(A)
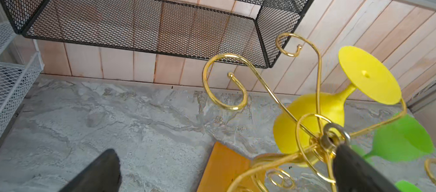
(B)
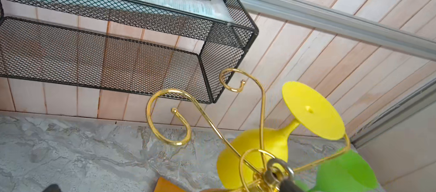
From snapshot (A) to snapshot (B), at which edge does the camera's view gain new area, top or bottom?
top
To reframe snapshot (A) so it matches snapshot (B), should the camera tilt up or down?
up
